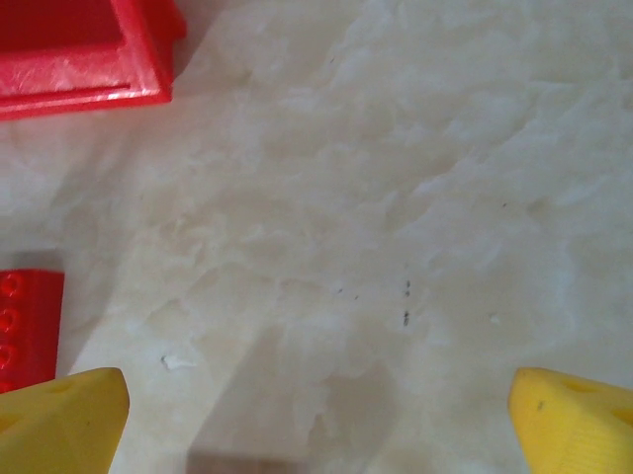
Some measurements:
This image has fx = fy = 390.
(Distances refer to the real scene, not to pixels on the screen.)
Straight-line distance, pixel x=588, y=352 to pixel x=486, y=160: 10.0 cm.
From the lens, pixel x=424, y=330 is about 18.1 cm away.
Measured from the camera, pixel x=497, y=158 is 19.4 cm away.
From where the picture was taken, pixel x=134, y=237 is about 20.2 cm away.
